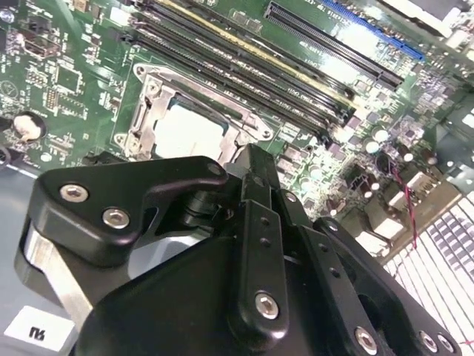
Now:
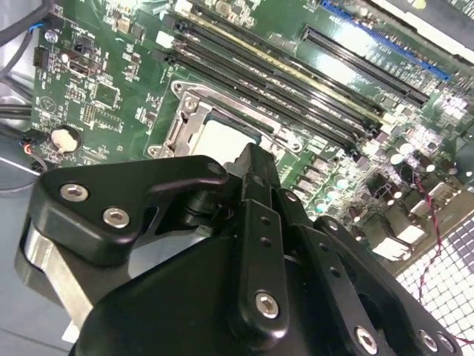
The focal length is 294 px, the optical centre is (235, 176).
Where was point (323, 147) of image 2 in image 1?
[295, 135]
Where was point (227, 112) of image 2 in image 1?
[192, 96]
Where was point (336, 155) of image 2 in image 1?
[310, 143]
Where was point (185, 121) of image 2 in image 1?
[149, 106]
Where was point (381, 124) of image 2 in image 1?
[354, 110]
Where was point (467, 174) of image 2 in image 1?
[448, 164]
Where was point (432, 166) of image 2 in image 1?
[410, 155]
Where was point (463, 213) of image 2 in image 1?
[441, 205]
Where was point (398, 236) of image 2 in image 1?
[375, 231]
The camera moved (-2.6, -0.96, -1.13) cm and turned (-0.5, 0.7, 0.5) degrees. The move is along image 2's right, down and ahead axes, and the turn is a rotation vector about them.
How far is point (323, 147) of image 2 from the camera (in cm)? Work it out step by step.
Same point in image 1: (295, 135)
Lens distortion: small
Corrected for the turn = (295, 135) rotated by (0.5, -0.7, -0.5) degrees = (291, 132)
Disparity in x = 291 - 323 = -32 px
Pixels from centre = 291 - 235 = 56 px
Depth = (focal length * move right - pixels from centre * move ahead) / disparity = (294 * (-2.6) - 56 * (-1.13)) / (-32) = (-764.4 - (-63.28)) / (-32) = -701.12 / (-32) = 21.9 cm
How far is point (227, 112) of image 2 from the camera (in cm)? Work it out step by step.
Same point in image 1: (192, 96)
Lens distortion: small
Corrected for the turn = (192, 96) rotated by (0.5, -0.7, -0.5) degrees = (188, 93)
Disparity in x = 188 - 227 = -39 px
Pixels from centre = 188 - 235 = -47 px
Depth = (focal length * move right - pixels from centre * move ahead) / disparity = (294 * (-2.6) - (-47) * (-1.13)) / (-39) = (-764.4 - 53.11) / (-39) = -817.51 / (-39) = 21.0 cm
